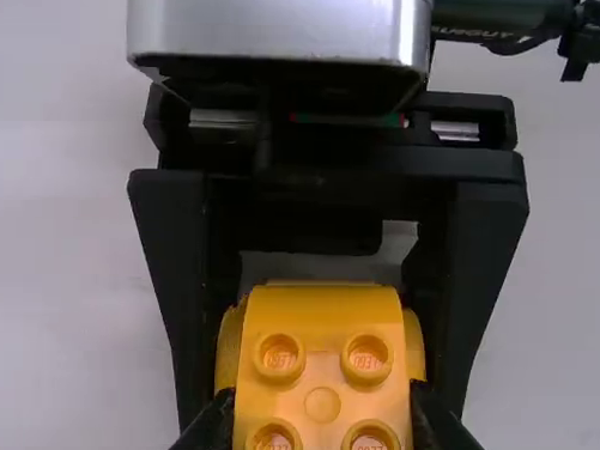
Estimate how far from the lens the surface at x=193, y=256 is. (Unit: cm)
11.3 centimetres

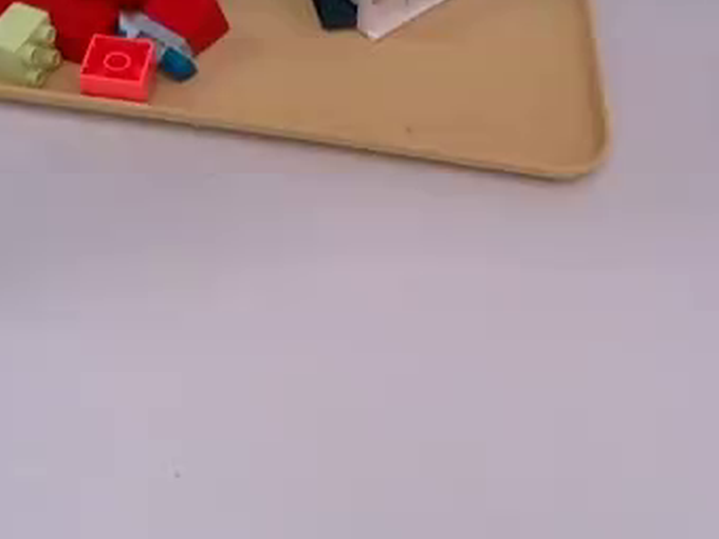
Estimate how far from the lens the surface at x=299, y=335 is. (Unit: cm)
37.8 centimetres

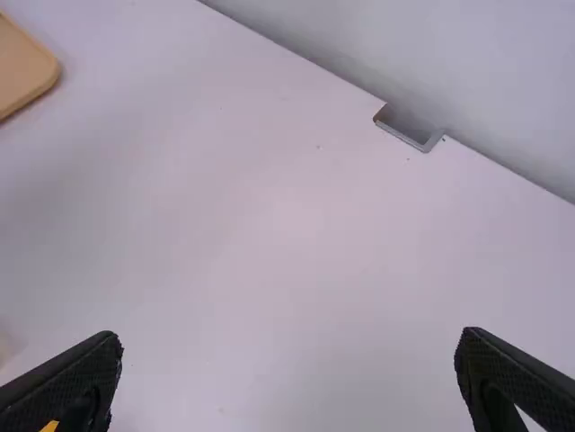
Estimate how far from the lens the surface at x=386, y=74 is. (Unit: cm)
36.7 centimetres

